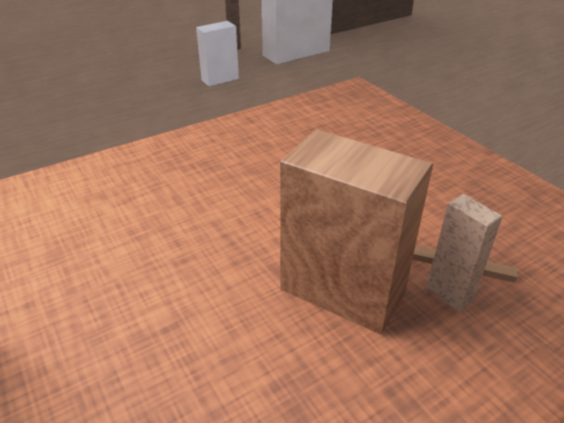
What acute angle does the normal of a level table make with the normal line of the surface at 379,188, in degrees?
2
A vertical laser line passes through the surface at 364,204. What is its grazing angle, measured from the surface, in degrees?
0
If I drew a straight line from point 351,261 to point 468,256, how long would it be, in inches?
3.1
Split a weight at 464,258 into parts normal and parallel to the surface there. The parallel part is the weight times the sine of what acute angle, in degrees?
90
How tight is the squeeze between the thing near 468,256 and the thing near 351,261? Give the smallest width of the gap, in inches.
0.7
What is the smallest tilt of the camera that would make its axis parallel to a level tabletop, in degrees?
39
